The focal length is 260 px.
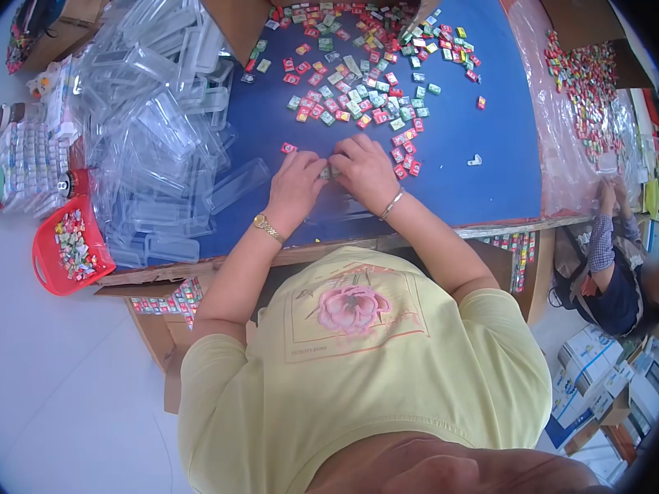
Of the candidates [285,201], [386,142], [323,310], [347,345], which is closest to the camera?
[347,345]

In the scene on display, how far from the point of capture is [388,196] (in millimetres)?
367

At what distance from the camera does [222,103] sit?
37.6 cm

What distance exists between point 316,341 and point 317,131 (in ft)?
1.131

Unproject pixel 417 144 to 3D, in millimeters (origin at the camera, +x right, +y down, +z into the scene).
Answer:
(166, -190, 427)

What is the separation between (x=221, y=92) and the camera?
0.374 meters

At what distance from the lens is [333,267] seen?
379 mm

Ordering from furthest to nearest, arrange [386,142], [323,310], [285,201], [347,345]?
[386,142], [285,201], [323,310], [347,345]

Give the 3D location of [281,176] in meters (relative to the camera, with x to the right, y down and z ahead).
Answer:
(-0.074, -0.110, 0.382)

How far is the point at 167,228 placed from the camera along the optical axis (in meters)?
0.435

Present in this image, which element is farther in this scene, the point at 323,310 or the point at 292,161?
the point at 292,161

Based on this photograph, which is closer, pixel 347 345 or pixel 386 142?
pixel 347 345

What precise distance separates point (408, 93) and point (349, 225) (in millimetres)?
281

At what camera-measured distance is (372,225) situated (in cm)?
47.0

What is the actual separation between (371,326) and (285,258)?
0.260m

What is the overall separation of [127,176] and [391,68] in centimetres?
57.7

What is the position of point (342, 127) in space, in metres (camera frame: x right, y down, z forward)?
(0.025, -0.211, 0.416)

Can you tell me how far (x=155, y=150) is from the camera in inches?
14.43

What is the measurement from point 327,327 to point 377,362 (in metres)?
0.067

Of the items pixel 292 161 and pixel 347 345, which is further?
pixel 292 161

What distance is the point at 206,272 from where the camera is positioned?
1.535 feet

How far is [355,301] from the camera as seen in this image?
26.9 cm

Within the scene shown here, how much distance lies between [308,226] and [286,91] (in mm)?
256
